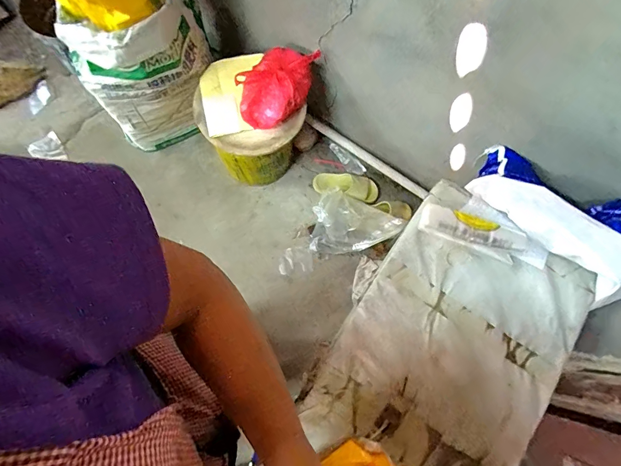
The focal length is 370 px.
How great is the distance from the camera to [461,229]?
727 millimetres

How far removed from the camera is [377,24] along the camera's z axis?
85.1 centimetres

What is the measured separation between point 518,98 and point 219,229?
3.195 ft

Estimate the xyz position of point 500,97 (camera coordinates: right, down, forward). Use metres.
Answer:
(0.448, -0.319, 0.862)

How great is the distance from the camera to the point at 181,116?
120.8 centimetres

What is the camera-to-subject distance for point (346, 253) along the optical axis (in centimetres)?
125.9

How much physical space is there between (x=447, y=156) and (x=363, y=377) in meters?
0.714

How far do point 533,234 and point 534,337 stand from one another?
20.7 cm

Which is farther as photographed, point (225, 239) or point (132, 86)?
point (225, 239)

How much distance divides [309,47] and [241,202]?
0.570 m

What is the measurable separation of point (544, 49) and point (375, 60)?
1.249 feet

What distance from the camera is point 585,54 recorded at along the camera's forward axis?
2.376ft

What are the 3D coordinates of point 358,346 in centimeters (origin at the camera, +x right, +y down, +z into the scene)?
(9.3, 21.9, 70.2)

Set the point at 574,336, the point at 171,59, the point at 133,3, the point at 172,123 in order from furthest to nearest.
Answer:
the point at 172,123 > the point at 171,59 > the point at 133,3 > the point at 574,336

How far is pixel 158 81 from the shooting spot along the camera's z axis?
38.09 inches

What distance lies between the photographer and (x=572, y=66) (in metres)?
0.748

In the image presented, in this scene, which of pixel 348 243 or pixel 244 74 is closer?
pixel 244 74

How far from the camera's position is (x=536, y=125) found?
2.806 feet

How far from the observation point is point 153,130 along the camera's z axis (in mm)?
1228

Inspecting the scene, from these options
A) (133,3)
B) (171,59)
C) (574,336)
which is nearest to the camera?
(574,336)

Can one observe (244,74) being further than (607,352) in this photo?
Yes

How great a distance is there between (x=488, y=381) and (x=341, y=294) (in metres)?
0.601

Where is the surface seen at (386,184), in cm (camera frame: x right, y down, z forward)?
(27.6, -17.6, 132.2)
